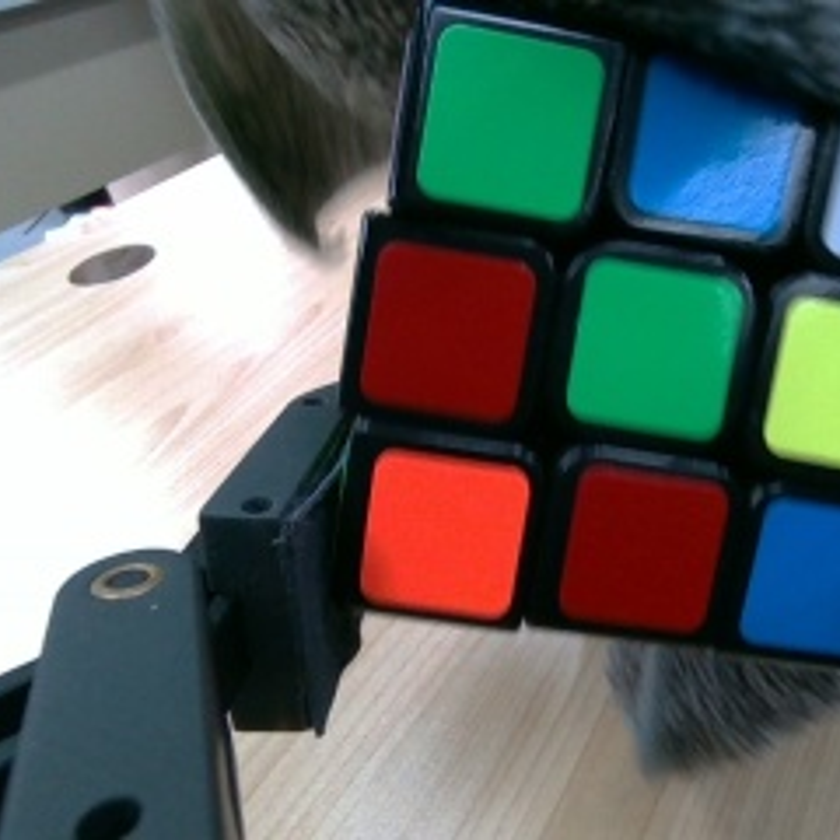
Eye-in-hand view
The cube: how wide? 16 mm
